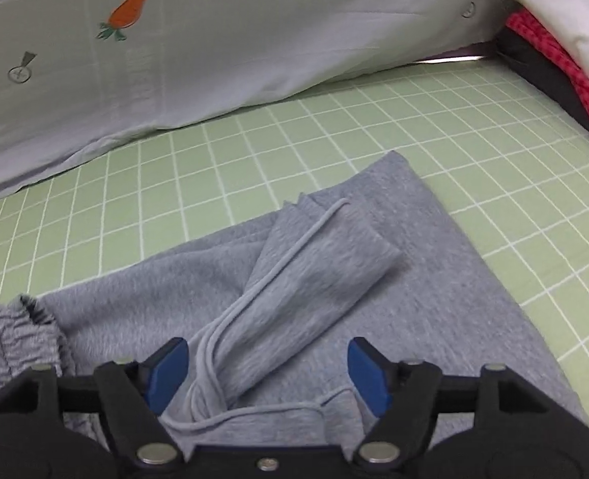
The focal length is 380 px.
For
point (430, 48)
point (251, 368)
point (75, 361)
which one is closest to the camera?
point (251, 368)

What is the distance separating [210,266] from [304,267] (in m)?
0.071

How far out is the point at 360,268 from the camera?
211 mm

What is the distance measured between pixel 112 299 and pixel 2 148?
315 millimetres

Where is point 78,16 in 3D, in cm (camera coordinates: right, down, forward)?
(-20.9, -22.5, 28.4)

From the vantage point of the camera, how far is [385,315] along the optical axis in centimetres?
21.3

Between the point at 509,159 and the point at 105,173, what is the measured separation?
0.414 meters

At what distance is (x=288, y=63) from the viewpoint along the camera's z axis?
1.318ft

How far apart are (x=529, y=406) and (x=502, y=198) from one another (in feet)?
0.859

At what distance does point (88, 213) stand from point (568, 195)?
45.4cm

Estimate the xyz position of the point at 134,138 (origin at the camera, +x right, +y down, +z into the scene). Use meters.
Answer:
(-0.183, -0.118, 0.400)

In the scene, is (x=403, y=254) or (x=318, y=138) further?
(x=318, y=138)

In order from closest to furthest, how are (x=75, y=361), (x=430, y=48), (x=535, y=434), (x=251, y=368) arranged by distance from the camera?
(x=535, y=434), (x=251, y=368), (x=75, y=361), (x=430, y=48)

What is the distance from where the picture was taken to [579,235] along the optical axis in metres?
0.254

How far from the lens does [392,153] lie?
0.981 feet

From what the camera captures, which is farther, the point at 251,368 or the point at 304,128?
the point at 304,128

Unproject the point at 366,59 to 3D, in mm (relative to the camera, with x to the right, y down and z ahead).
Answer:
(87, -211, 406)

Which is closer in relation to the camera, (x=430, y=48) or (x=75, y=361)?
(x=75, y=361)

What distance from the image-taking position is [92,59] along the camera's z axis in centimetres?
33.2

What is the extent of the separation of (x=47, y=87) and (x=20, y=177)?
0.120 meters

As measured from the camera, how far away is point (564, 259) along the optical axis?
241 millimetres

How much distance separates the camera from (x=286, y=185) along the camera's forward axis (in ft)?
1.045

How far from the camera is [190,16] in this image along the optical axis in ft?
1.094
